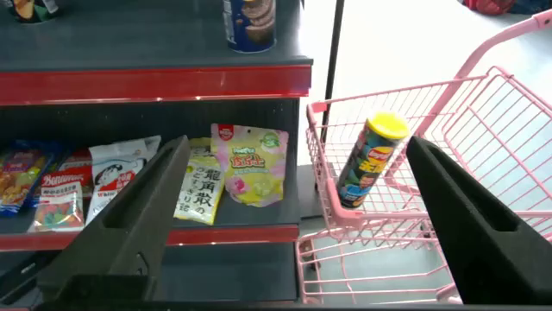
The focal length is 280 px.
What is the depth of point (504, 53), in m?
2.49
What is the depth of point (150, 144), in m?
0.81
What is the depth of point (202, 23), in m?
0.46
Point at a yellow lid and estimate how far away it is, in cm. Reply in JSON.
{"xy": [385, 122], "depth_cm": 44.8}
